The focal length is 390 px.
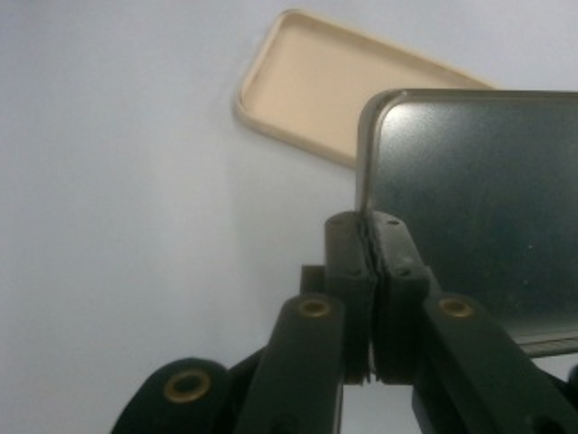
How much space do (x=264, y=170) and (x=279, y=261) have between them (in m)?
0.047

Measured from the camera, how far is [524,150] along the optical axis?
0.111 meters

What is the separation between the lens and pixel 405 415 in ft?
0.556

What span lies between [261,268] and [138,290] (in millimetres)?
55

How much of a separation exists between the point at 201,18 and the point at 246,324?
173mm

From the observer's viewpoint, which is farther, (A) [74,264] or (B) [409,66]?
(B) [409,66]

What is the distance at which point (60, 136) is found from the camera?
0.201m

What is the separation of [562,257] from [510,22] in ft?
0.670

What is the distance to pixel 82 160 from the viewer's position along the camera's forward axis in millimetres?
198

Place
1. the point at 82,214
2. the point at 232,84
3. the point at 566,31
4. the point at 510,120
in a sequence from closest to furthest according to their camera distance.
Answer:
the point at 510,120 → the point at 82,214 → the point at 232,84 → the point at 566,31

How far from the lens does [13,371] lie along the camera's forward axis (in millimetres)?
168

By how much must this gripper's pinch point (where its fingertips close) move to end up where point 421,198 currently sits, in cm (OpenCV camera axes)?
(2.1, -1.2, 0.3)

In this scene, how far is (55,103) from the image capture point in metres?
0.206

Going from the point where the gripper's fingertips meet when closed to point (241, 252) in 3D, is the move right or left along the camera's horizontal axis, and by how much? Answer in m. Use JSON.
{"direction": "left", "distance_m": 0.041}

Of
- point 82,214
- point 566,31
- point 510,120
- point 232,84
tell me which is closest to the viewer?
point 510,120

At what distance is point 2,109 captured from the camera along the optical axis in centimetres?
20.3

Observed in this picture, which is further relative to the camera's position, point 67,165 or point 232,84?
point 232,84

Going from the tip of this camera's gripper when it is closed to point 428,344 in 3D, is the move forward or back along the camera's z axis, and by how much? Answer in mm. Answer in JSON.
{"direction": "back", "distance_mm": 45}

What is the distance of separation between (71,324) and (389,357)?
149 mm

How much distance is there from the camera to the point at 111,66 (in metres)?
0.215

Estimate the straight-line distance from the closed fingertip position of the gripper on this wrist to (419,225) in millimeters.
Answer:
22

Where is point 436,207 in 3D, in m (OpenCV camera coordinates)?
(0.045, -0.003, 0.116)

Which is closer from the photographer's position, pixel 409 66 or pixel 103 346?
pixel 103 346

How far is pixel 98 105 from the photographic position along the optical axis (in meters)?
0.207

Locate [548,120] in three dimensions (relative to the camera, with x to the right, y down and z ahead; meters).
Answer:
(0.076, -0.028, 0.108)

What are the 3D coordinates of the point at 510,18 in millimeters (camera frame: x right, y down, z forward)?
(151, -135, 253)

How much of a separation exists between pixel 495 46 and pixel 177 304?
24.6 centimetres
